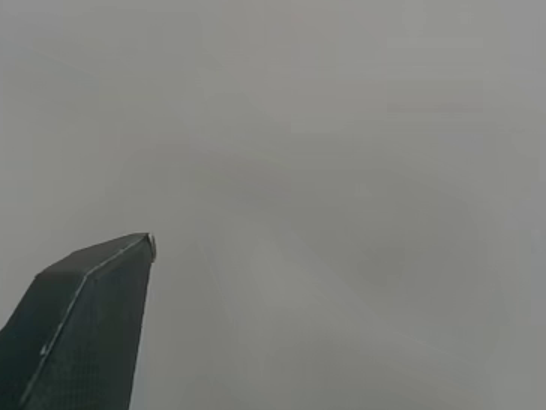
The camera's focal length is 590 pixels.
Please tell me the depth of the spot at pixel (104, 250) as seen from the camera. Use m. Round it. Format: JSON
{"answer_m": 0.09}
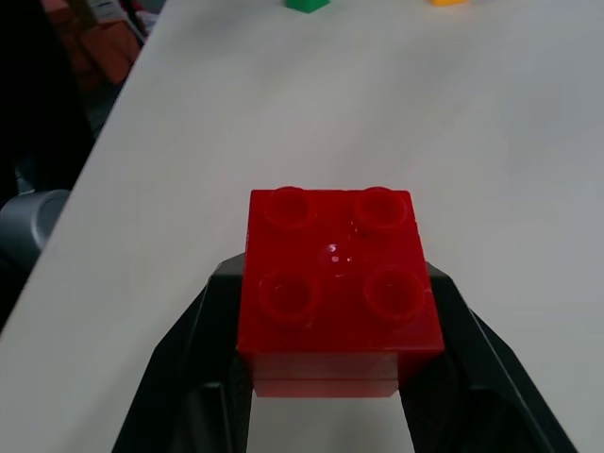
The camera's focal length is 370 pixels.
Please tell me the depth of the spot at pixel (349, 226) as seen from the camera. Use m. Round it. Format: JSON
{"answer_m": 0.07}
